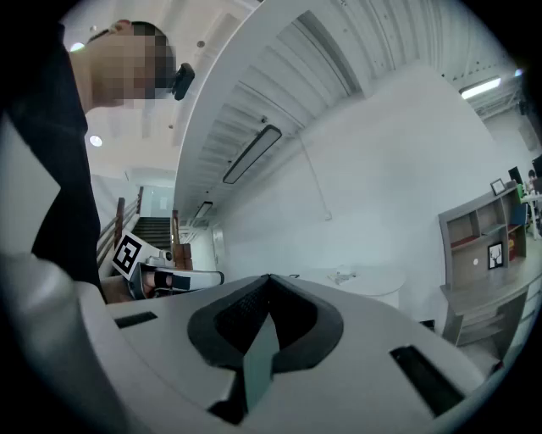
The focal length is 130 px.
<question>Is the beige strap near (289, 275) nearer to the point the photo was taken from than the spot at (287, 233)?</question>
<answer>I don't see a beige strap.</answer>
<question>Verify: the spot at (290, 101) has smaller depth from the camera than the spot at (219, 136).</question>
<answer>yes</answer>
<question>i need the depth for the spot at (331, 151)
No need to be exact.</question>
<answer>roughly 1.3m</answer>
